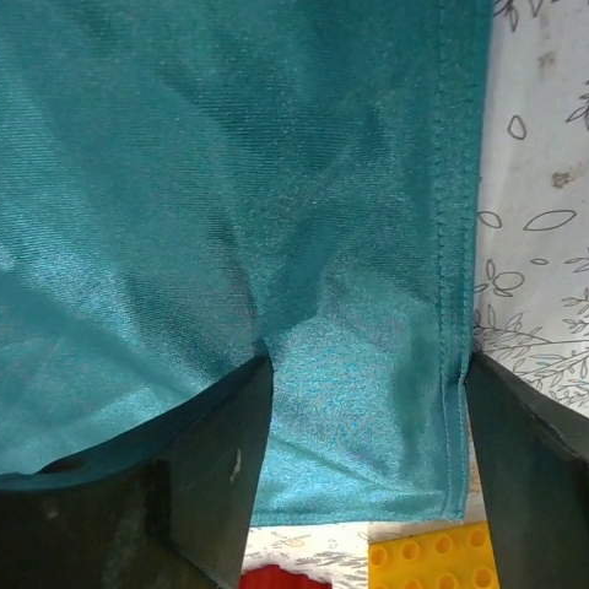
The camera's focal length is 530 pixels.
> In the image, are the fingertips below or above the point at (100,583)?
above
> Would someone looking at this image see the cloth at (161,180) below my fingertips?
no
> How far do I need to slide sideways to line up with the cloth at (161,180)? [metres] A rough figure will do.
0.04 left
